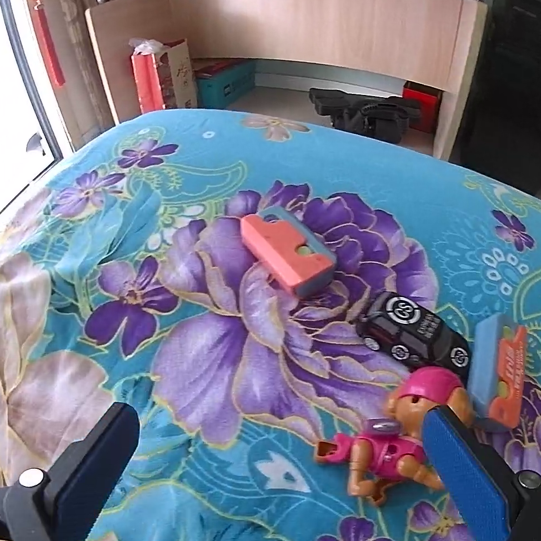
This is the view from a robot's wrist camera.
(1) In the real world, how wide is the black toy car, in cm? Just the number.
Solution: 3.4
(2) Tell me which of the orange-and-blue block and the pink helmet is more distant from the lens.
Solution: orange-and-blue block
(3) Is the desk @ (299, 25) nearer the camera than the black toy car, or is it the reverse?
Solution: black toy car
